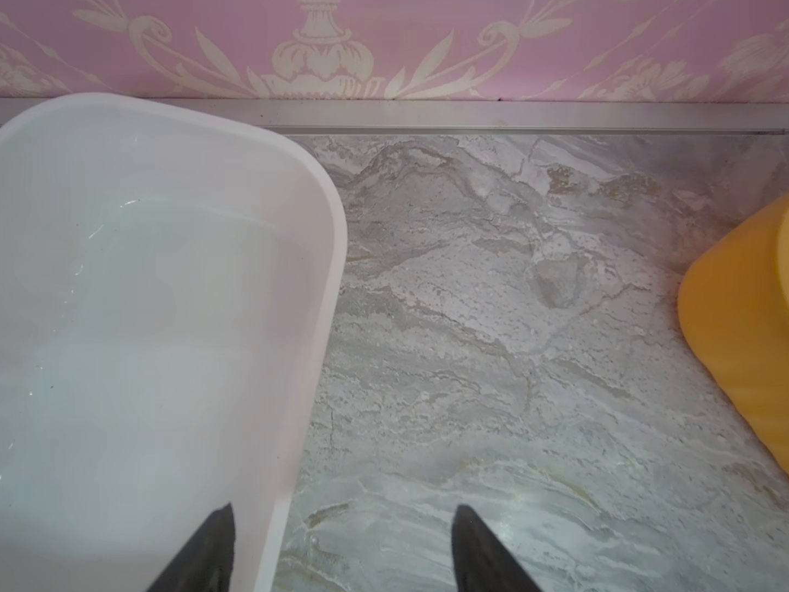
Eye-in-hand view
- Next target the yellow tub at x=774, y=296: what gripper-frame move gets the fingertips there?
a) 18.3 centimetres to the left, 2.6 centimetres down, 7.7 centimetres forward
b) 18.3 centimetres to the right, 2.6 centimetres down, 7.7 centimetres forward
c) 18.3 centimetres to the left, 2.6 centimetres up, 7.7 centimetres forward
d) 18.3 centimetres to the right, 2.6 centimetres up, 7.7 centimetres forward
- d
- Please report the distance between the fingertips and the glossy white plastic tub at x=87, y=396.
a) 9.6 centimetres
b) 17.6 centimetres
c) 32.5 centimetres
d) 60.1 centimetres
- b
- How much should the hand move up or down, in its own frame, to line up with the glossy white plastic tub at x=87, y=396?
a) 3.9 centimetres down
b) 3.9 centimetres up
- a
